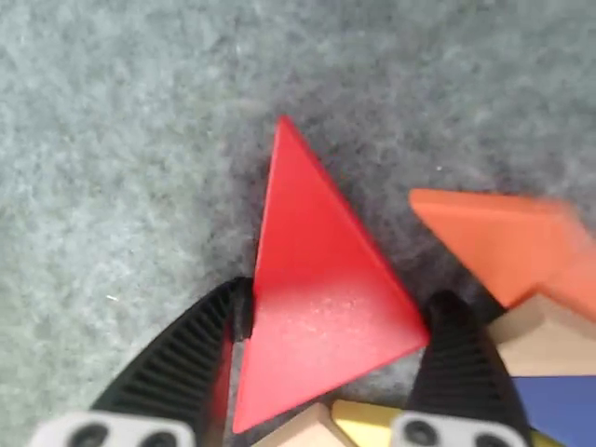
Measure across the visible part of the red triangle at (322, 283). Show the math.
Physical size ~ 4.2 cm
Opposite edges: (255, 274), (408, 296)
Apparent size = sqrt((408 - 255)**2 + (296 - 274)**2) = 155 px
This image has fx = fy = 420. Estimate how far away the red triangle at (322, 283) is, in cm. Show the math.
Distance from the camera = focal length * physical size / apparent size = 420 * 4.2 / 155 = 11.4 cm
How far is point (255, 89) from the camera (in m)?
0.117
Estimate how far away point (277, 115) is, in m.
0.118
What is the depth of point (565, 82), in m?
0.101
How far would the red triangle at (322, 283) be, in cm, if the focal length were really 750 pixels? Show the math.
Distance from the camera = focal length * physical size / apparent size = 750 * 4.2 / 155 = 20.3 cm
